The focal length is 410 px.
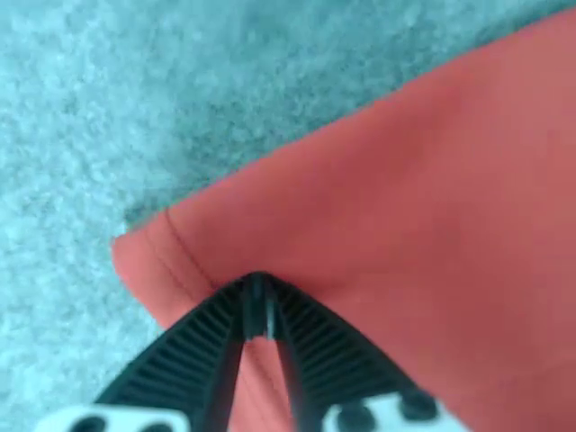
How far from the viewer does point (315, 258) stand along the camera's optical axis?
0.133 metres

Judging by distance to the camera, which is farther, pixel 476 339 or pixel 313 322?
pixel 476 339

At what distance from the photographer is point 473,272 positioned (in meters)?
0.138

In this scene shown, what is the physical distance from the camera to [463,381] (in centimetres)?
14.9

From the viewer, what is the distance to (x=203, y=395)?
0.085 metres

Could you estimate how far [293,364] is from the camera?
0.094 m

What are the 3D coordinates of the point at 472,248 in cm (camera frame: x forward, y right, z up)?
(13.4, 6.3, -1.2)

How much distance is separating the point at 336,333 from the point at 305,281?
0.033m

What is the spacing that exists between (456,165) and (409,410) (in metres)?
0.078

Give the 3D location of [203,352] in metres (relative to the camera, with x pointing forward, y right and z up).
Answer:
(0.097, -0.018, -0.033)

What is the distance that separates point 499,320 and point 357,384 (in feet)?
0.278

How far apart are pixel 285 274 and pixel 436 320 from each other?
54 millimetres

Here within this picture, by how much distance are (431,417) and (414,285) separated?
2.54 inches

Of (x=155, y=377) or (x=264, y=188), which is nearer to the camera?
(x=155, y=377)

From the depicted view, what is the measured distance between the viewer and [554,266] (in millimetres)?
138

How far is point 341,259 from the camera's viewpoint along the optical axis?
5.22 inches

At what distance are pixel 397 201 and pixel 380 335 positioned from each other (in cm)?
4.7

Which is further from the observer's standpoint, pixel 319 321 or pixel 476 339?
pixel 476 339

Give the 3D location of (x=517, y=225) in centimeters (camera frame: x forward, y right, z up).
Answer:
(13.3, 7.7, -0.4)

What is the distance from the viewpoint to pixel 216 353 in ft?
0.318

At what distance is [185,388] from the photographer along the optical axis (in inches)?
3.40
